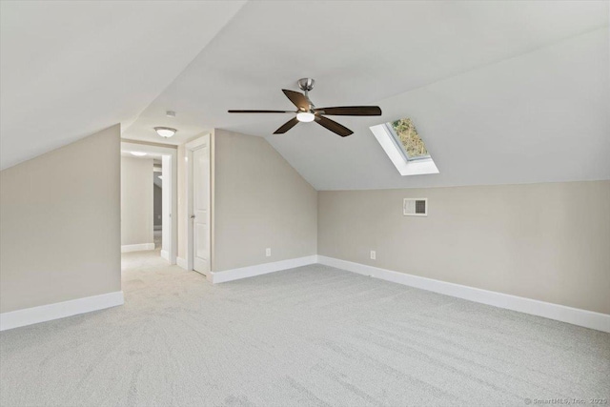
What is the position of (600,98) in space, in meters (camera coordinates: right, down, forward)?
(2.18, -0.77, 2.14)

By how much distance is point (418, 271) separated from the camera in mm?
4031

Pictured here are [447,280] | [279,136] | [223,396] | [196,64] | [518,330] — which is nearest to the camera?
[223,396]

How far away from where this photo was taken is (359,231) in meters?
4.82

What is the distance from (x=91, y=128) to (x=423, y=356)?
3.60 metres

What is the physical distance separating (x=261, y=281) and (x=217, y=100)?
101 inches

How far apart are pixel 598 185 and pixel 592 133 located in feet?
2.02

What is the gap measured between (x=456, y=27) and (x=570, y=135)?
1607mm

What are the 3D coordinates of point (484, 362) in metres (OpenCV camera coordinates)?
(1.33, 1.17, 2.14)

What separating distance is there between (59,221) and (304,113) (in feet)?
9.09

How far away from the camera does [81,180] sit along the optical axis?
3137mm

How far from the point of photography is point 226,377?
1.97 metres

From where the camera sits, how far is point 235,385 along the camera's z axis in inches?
74.7

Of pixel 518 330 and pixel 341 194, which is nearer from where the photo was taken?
pixel 518 330

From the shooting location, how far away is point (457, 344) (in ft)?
7.93

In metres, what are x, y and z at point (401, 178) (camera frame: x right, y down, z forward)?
(1.35, -0.35, 4.06)

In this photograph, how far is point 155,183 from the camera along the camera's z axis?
11.0 m

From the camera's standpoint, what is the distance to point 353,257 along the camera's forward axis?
493 centimetres

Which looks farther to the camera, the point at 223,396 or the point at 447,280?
the point at 447,280

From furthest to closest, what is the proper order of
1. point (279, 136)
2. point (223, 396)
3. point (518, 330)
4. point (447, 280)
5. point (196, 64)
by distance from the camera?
1. point (279, 136)
2. point (447, 280)
3. point (518, 330)
4. point (196, 64)
5. point (223, 396)

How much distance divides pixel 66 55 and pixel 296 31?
1239mm

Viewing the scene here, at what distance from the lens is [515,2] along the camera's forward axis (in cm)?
158

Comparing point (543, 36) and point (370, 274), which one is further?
point (370, 274)
